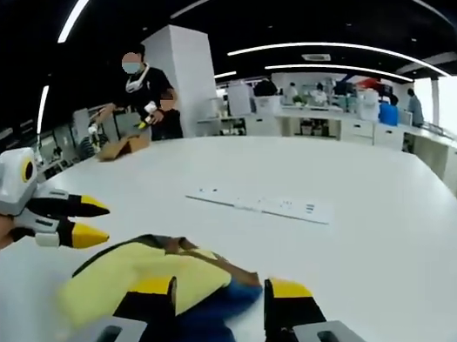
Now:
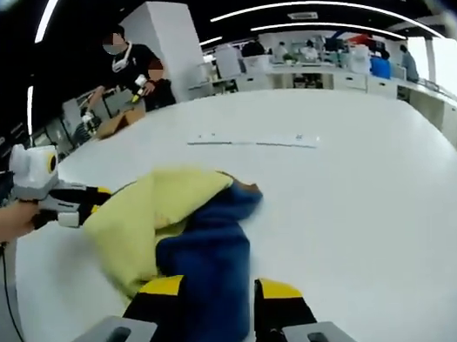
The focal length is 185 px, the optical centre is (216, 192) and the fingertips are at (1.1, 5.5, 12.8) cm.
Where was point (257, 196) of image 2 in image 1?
[256, 291]
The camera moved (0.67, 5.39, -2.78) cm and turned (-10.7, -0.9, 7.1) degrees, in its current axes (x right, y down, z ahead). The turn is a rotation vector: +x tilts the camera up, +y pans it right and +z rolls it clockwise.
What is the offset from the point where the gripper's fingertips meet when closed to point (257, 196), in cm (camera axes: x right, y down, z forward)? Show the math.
Match in image 1: (256, 291)
Lens distortion: too large to triangulate
Depth by eye ≈ 20.6 cm
Right of the camera = (x - centre x) · depth / focal length = (257 - 216) · 20.6 / 185 = 4.6 cm
Down from the camera = (y - centre y) · depth / focal length = (196 - 192) · 20.6 / 185 = 0.4 cm
Offset = (right, down, depth) - fingertips = (4.6, 0.4, 20.6) - (1.1, 5.5, 12.8) = (3.5, -5.1, 7.8) cm
Between the fingers? no
